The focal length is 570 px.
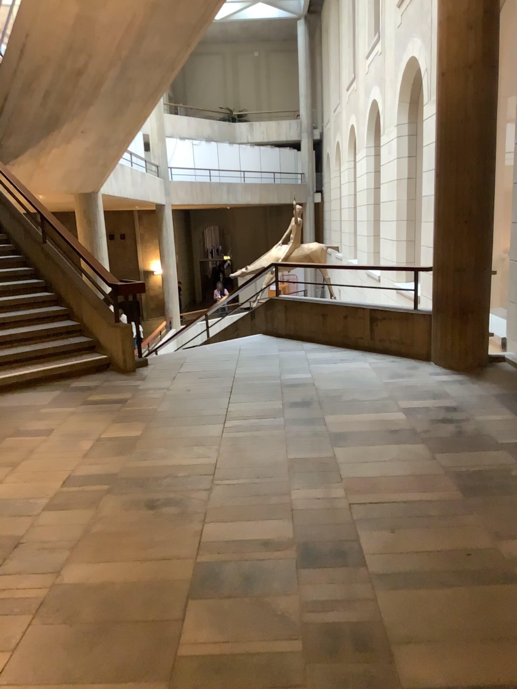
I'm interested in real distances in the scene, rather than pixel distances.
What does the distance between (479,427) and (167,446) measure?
2163 mm

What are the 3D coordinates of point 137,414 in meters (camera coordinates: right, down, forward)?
(-0.98, 0.63, 4.66)

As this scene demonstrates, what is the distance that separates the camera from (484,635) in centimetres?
205

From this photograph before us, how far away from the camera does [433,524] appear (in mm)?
2781

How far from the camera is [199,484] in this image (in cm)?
333

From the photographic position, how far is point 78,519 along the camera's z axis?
9.79 feet

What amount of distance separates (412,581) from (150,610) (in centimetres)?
107

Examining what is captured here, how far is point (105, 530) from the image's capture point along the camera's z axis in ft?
9.41

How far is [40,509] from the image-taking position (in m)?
3.11

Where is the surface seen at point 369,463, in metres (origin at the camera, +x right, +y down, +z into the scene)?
(0.69, 0.78, 3.52)

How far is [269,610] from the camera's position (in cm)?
222

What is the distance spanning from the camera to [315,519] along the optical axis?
9.49ft

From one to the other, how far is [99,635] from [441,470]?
82.2 inches

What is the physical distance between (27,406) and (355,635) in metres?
3.72

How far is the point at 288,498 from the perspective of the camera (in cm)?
313

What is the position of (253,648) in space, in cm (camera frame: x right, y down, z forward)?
(-2, 111, 203)
